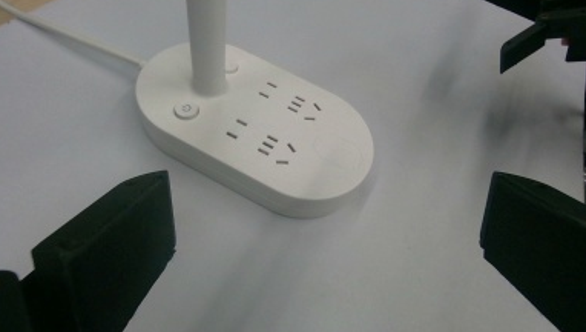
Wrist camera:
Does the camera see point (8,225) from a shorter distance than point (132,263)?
no

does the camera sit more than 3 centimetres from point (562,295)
yes

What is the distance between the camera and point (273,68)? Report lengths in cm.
26.4

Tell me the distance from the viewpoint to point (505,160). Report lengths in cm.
29.9

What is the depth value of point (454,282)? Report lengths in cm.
23.0

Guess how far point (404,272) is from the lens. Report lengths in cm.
22.7

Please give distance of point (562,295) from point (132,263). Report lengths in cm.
9.3

